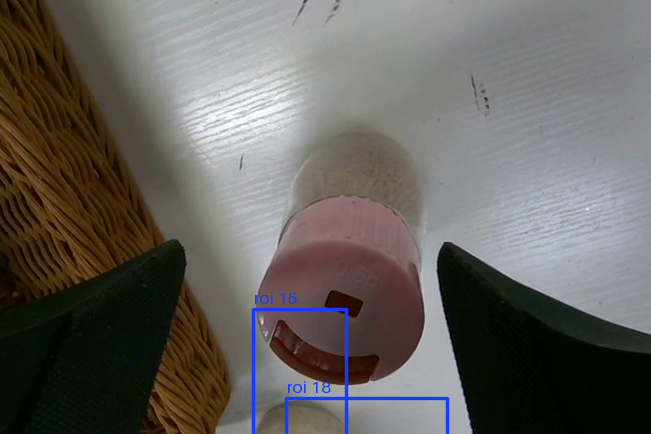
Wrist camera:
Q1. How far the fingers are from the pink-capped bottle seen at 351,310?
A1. Around 3.4 cm, I'd say.

